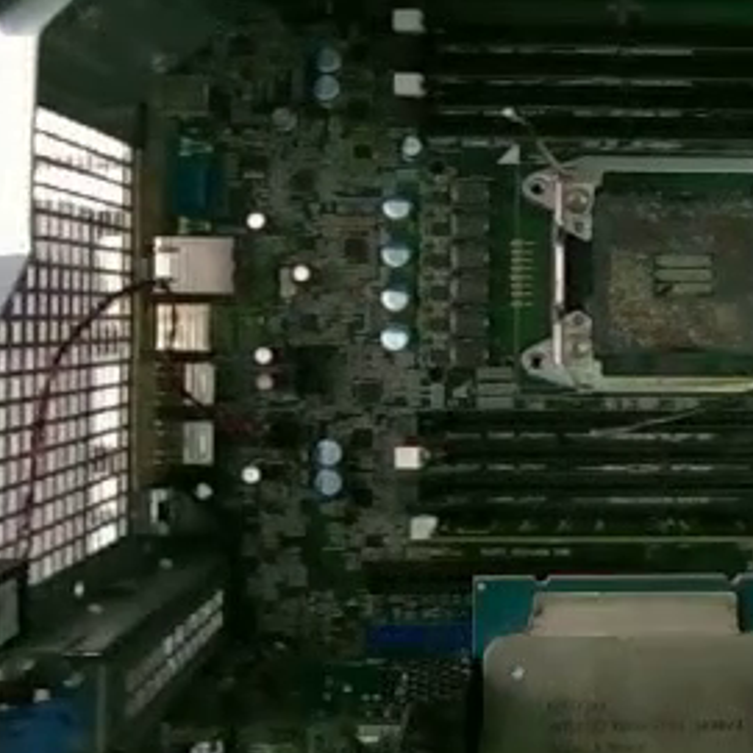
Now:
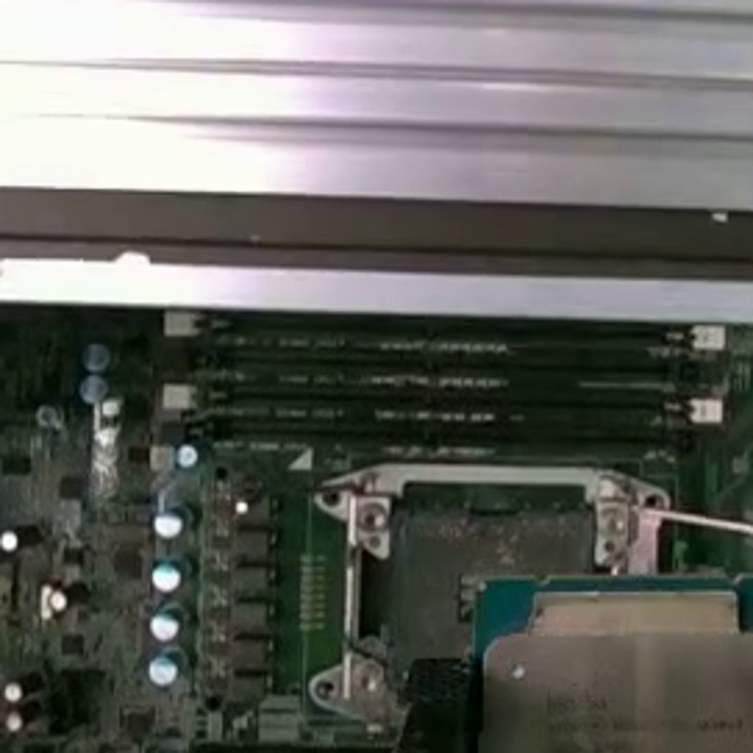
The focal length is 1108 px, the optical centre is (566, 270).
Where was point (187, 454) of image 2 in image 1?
[411, 144]
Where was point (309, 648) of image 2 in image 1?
[520, 324]
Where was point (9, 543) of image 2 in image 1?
[256, 223]
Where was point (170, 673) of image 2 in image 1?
[401, 341]
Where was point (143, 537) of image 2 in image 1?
[368, 226]
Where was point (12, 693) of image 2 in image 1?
[262, 356]
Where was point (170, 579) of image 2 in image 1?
[399, 256]
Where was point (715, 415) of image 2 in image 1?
out of view
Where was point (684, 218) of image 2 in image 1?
out of view
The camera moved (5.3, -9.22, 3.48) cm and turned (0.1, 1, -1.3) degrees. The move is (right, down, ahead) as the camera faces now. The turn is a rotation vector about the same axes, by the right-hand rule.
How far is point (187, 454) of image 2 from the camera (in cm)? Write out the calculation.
Match in image 1: (411, 144)
Lens distortion: small
With the camera's turn undone = (411, 144) rotated by (-0.1, -1, 1.3) degrees = (394, 142)
Parallax in y = 142 − 454 = -312 px
Pixels from centre = 142 − 270 = -128 px
Depth = (focal length × move down − pixels from centre × move ahead) ÷ parallax = (1108 × (-9.22) − (-128) × 3.48) ÷ (-312) = (-10215.76 − (-445.44)) ÷ (-312) = -9770.32 ÷ (-312) = 31.3 cm
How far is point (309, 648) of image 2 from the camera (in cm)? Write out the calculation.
Match in image 1: (520, 324)
Lens distortion: small
With the camera's turn undone = (520, 324) rotated by (-0.1, -1, 1.3) degrees = (499, 325)
Parallax in y = 325 − 648 = -323 px
Pixels from centre = 325 − 270 = 55 px
Depth = (focal length × move down − pixels from centre × move ahead) ÷ parallax = (1108 × (-9.22) − 55 × 3.48) ÷ (-323) = (-10215.76 − 191.4) ÷ (-323) = -10407.16 ÷ (-323) = 32.2 cm
